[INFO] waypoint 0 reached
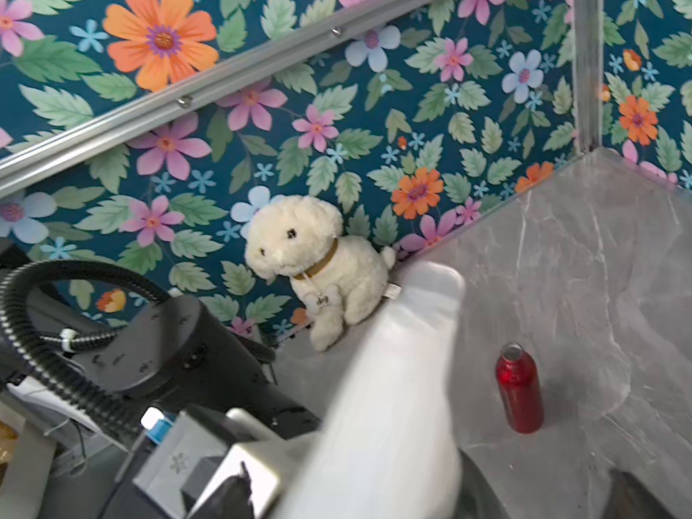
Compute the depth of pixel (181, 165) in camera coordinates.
0.671 m
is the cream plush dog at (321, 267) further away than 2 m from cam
nope
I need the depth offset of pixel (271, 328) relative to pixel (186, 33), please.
0.280 m
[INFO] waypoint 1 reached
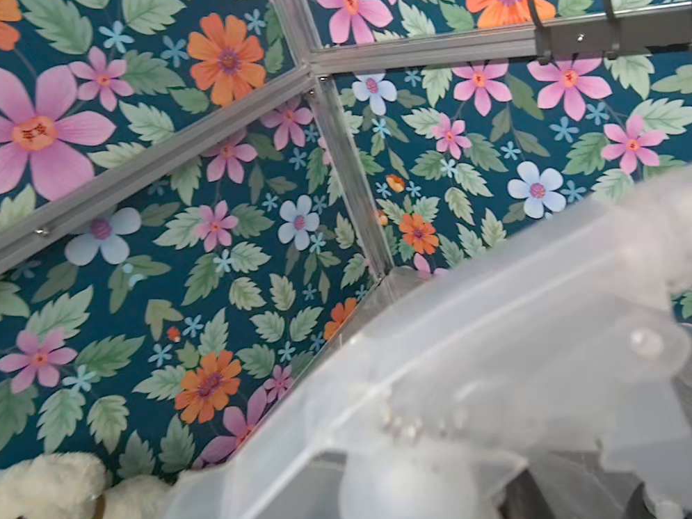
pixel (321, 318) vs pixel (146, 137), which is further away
pixel (321, 318)
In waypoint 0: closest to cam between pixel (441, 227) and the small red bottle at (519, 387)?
the small red bottle at (519, 387)
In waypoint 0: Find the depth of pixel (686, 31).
0.590 m
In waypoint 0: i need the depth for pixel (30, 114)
0.580 m
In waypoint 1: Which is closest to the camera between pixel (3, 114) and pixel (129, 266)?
pixel (3, 114)
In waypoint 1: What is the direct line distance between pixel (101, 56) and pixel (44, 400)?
0.364 m
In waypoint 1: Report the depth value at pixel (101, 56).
0.565 m
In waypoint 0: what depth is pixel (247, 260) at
0.744 m
